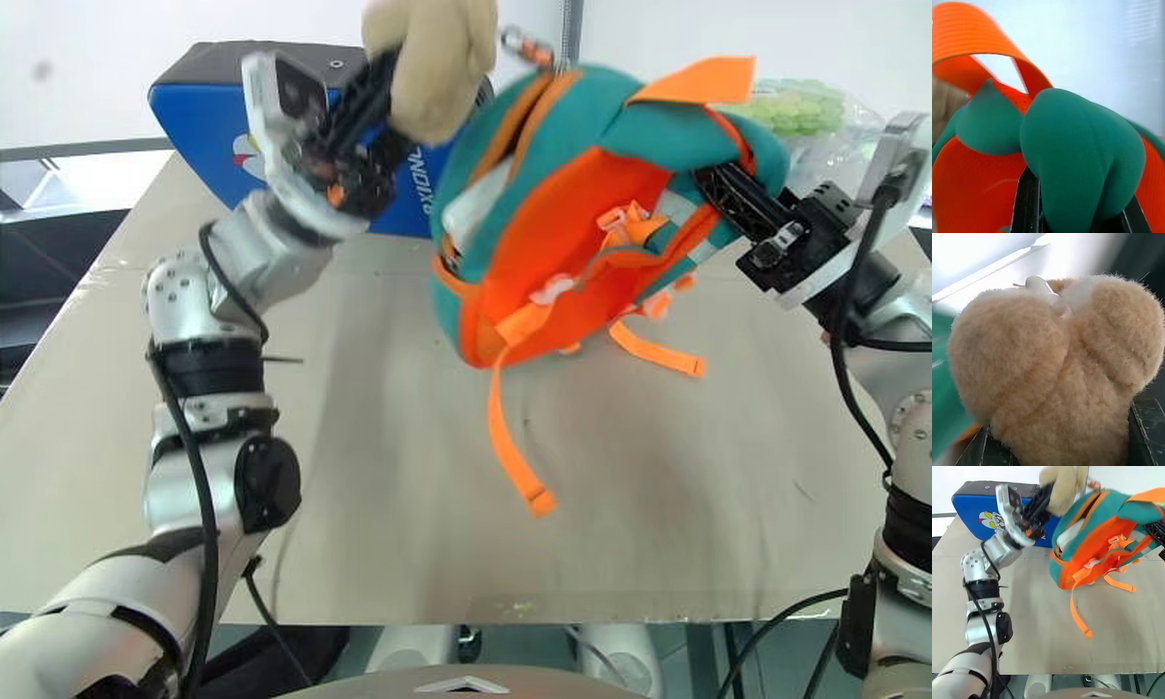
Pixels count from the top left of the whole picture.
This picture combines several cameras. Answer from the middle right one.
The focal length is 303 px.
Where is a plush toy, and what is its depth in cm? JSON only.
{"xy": [1057, 401], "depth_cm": 6.8}
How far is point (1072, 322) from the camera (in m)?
0.08
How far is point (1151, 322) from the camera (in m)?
0.07
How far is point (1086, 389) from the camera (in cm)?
7.0
